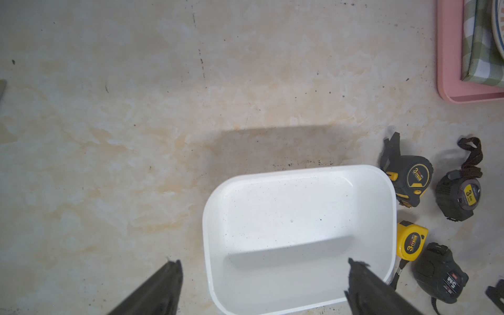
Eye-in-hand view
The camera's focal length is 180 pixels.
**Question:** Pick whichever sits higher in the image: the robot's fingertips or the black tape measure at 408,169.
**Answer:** The black tape measure at 408,169

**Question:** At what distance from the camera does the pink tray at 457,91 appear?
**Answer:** 11.4 inches

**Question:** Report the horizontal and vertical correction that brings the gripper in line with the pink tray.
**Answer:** Right: 12.9 inches and up: 2.5 inches

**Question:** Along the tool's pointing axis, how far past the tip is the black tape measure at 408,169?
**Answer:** 6.6 inches

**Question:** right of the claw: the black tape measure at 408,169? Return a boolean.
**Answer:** True

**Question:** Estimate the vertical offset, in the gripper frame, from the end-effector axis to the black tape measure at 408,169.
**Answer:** Down: 1.3 inches

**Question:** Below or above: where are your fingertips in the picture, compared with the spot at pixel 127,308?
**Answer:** Above

